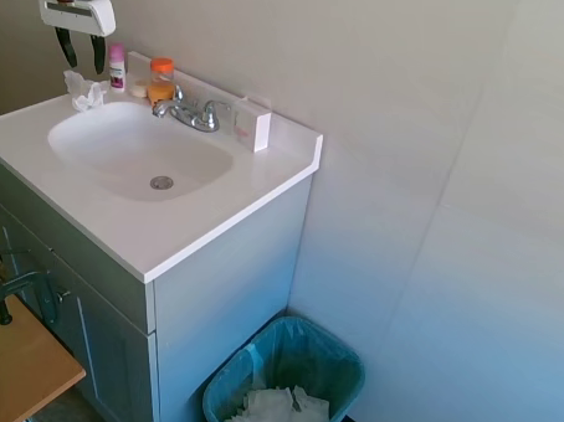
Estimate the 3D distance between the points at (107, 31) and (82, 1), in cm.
7.3
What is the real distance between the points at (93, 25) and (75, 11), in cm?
5.6
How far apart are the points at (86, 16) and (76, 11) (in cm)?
3.1
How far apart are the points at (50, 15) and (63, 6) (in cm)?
5.5
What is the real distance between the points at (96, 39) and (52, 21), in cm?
12.4
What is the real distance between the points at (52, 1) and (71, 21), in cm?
6.1
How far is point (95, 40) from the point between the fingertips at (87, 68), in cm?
10.0
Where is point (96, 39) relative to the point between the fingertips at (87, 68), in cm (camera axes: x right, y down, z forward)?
4.1, -4.3, -8.7
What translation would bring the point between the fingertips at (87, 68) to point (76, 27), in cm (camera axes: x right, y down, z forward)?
-0.3, -6.9, -8.1
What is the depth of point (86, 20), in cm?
101.5
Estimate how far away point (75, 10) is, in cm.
102.2
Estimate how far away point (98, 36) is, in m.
1.039
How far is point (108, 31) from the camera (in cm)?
101.2
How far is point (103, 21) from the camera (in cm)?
99.3
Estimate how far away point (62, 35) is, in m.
1.096
